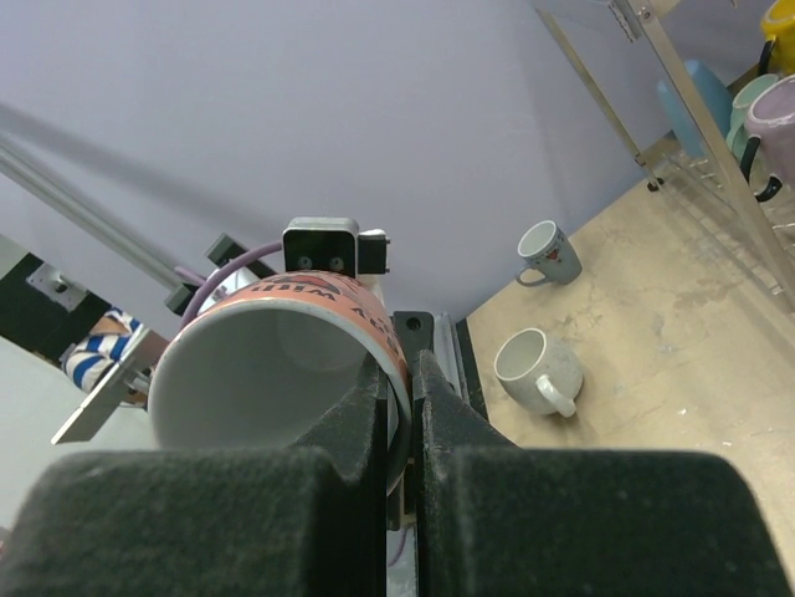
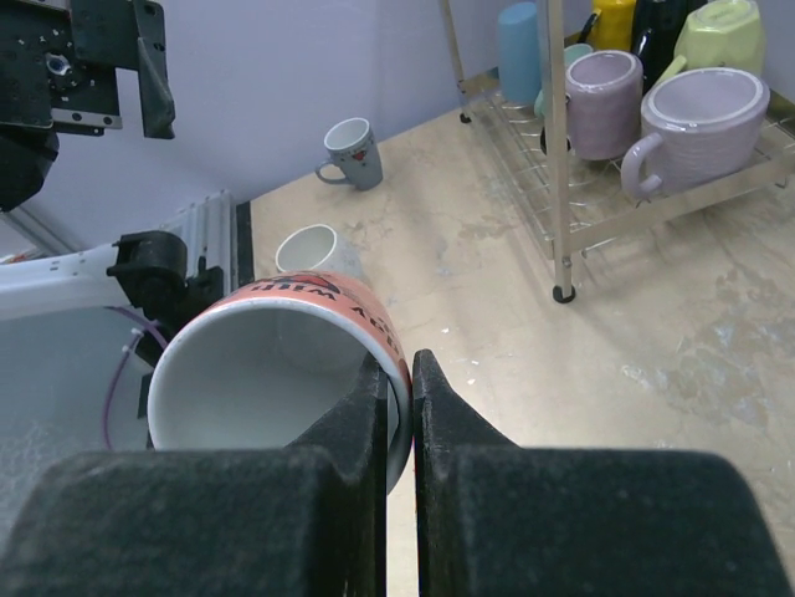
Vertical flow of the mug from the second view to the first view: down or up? down
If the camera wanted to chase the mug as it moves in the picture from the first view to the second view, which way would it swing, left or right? right
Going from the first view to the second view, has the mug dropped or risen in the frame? risen
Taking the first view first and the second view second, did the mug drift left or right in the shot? right
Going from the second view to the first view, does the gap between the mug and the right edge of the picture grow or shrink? grow
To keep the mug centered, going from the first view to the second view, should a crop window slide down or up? up
